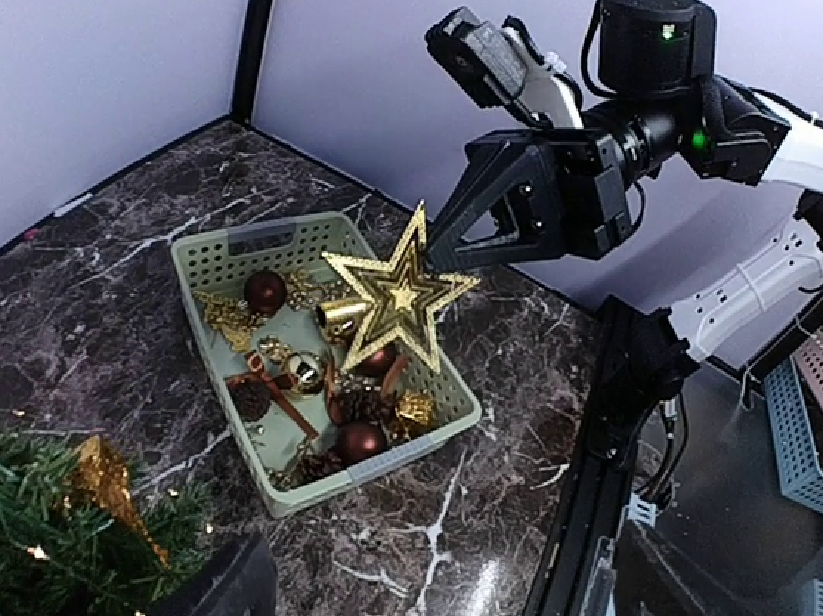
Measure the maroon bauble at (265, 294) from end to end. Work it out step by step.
Real size ≈ 4.8 cm
Edge pixels: (265, 271), (265, 315)
Size in the image = 315 - 271 = 44 px
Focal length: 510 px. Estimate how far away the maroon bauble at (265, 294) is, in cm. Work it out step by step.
Depth = focal length · real size / size in the image = 510 · 4.8 / 44 = 55.6 cm
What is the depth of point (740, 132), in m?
0.279
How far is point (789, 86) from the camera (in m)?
0.499
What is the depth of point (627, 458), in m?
0.562
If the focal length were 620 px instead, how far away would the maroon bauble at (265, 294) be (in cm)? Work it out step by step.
Depth = focal length · real size / size in the image = 620 · 4.8 / 44 = 67.6 cm
